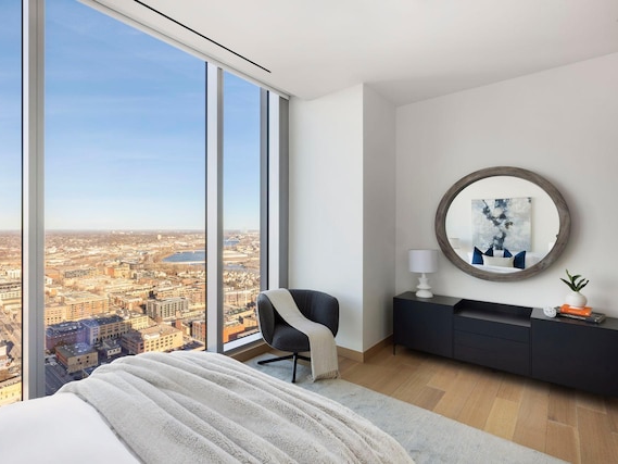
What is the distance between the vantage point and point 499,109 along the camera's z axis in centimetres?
317

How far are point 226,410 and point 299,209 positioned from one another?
264 cm

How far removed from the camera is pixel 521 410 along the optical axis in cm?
237

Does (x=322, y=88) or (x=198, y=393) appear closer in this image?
(x=198, y=393)

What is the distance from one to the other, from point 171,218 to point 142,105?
3.03ft

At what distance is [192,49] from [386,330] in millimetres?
3304

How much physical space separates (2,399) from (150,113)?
2.16 meters

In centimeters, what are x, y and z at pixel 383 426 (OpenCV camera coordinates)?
(49, 128, 212)

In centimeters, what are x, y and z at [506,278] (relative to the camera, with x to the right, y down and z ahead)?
(185, 44, 307)

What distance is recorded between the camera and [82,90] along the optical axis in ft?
7.08

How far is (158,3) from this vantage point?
2022 millimetres

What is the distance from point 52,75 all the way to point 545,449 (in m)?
3.84

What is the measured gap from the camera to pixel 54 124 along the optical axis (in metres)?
2.02

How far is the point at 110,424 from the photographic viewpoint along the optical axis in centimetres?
107

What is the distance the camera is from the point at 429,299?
10.8ft

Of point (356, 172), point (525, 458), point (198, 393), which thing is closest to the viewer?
point (198, 393)

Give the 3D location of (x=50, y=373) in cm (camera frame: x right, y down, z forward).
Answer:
(-167, 91, 201)

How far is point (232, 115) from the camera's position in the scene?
320cm

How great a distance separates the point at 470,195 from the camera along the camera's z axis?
3290 mm

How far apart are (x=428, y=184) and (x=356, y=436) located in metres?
2.99

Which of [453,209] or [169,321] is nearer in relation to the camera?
[169,321]

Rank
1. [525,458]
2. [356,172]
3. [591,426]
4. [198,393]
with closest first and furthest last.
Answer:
[198,393] < [525,458] < [591,426] < [356,172]
